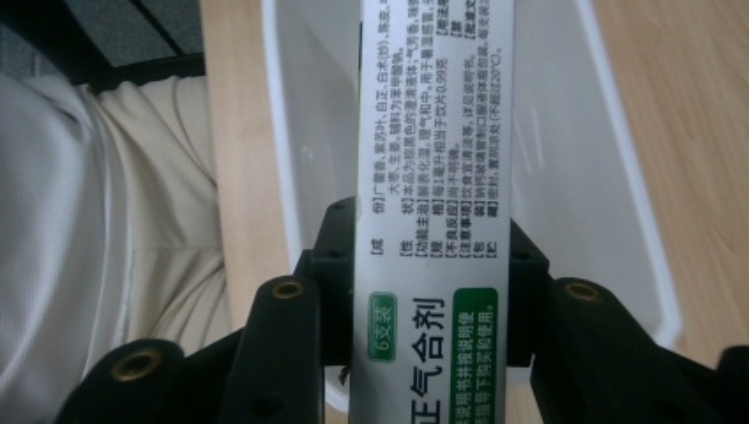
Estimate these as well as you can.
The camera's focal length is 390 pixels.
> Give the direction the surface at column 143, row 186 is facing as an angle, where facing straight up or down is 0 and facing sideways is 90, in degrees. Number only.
54
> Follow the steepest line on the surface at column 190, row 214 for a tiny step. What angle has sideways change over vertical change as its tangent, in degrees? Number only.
67
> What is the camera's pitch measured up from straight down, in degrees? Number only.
10
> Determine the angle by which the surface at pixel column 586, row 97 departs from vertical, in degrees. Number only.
89
